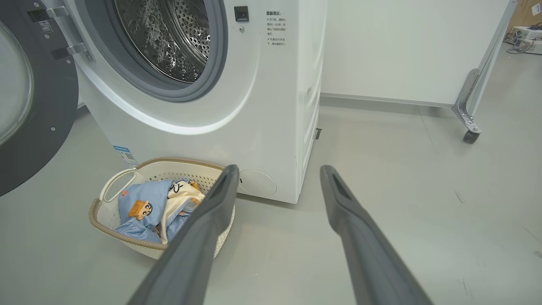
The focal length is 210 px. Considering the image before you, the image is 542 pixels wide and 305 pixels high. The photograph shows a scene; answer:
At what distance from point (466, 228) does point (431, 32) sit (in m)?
0.68

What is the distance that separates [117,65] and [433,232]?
2.806ft

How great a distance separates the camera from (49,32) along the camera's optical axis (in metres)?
0.40

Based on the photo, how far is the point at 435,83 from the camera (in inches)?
32.46

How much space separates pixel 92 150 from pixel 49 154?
0.53m

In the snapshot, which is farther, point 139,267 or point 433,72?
point 433,72

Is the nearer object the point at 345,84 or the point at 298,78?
the point at 298,78

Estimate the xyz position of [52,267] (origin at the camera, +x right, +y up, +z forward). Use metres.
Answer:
(-0.544, -0.255, 0.500)

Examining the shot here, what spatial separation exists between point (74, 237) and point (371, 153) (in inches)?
38.36

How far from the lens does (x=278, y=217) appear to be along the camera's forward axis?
0.58 metres

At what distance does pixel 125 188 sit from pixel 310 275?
49.3cm

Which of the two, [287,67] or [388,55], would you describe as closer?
[287,67]

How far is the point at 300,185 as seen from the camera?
57.7 cm

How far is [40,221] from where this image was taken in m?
0.61

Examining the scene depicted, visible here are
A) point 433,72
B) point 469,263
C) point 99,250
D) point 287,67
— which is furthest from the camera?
point 433,72

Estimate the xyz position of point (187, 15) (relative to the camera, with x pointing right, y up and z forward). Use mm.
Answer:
(-253, 468, 642)

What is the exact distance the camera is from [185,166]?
0.56 m

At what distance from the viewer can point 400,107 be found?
1023mm

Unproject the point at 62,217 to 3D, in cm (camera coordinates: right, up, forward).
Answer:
(-63.3, -15.7, 61.9)

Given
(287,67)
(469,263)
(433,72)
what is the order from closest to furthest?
(287,67)
(469,263)
(433,72)

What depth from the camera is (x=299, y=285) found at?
447 millimetres

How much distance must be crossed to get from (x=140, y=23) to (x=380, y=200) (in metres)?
0.82

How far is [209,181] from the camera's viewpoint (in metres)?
0.56
